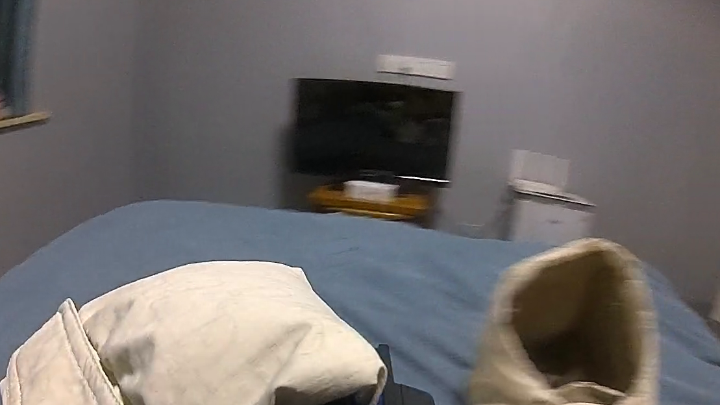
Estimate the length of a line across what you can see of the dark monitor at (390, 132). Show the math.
Physical span ≈ 68.4 cm
Edges: (294, 124), (451, 138)
Span in pixels = √((451 − 294)² + (138 − 124)²) = 158 px
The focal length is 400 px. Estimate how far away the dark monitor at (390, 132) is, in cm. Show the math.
Distance from the camera = focal length × physical span / span in pixels = 400 × 68.4 / 158 = 173.2 cm
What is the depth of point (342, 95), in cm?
160.3
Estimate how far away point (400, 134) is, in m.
1.634
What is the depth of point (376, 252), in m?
0.916
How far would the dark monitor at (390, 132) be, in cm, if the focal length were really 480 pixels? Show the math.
Distance from the camera = focal length × physical span / span in pixels = 480 × 68.4 / 158 = 207.8 cm
